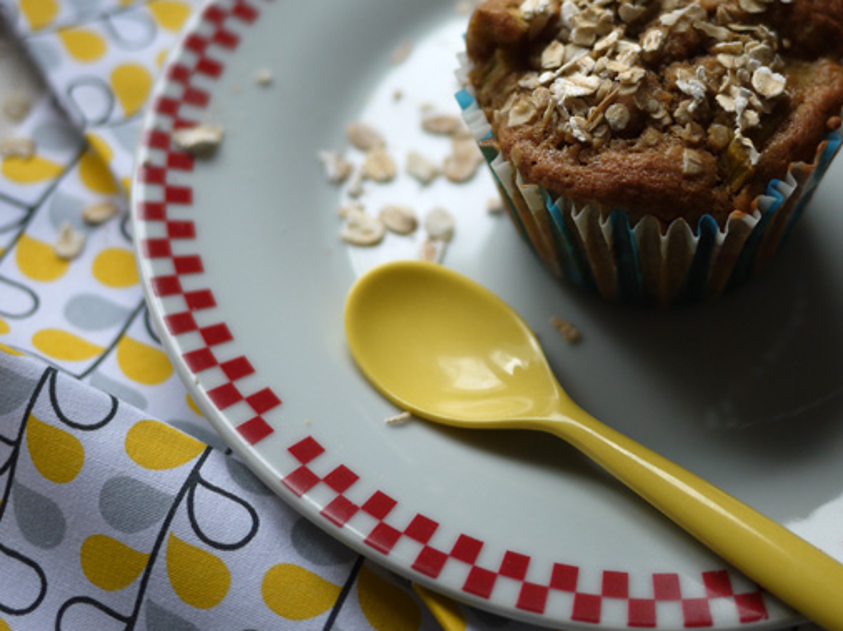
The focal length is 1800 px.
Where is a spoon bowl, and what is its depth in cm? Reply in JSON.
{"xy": [447, 348], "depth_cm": 31.0}
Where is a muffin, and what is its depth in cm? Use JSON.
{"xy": [663, 104], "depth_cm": 30.3}
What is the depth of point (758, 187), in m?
0.299
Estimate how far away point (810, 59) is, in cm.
31.4
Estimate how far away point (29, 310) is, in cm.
32.7
